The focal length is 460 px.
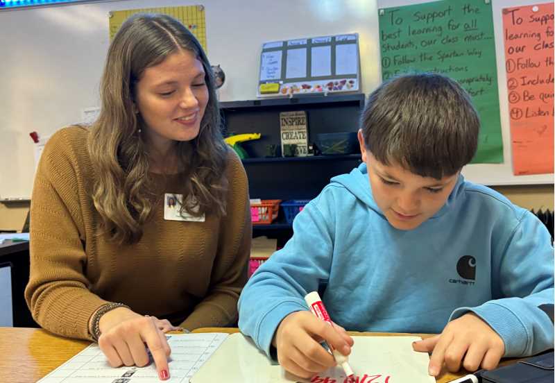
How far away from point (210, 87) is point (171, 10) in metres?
1.72

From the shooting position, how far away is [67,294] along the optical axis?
2.83 ft

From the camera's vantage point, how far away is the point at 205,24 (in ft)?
8.63

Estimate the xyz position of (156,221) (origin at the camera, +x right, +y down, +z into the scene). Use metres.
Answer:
(-0.28, 0.07, 1.06)

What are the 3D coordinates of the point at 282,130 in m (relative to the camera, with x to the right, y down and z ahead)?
(0.03, -0.34, 2.56)

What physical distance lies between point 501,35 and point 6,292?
2.60 metres

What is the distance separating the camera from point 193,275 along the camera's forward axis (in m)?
1.10

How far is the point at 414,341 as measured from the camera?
66 centimetres

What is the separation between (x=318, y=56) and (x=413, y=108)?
187 cm

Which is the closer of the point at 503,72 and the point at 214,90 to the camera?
the point at 214,90

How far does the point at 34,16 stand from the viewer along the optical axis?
280cm

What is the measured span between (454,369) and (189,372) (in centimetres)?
34

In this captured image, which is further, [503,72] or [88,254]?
[503,72]

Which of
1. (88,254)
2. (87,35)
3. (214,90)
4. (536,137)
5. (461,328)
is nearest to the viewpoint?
(461,328)

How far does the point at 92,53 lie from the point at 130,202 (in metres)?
2.11

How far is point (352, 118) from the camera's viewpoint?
8.38 feet

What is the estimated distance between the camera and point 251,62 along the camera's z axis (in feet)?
8.50

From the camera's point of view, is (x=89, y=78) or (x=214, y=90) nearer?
(x=214, y=90)

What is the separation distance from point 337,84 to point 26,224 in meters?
1.90

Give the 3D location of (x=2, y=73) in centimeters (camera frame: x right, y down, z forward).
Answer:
(-171, -73, 286)

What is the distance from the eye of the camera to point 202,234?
1093mm

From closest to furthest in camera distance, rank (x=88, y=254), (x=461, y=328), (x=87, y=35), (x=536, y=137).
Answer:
(x=461, y=328)
(x=88, y=254)
(x=536, y=137)
(x=87, y=35)

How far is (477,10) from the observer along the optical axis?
2.33 m
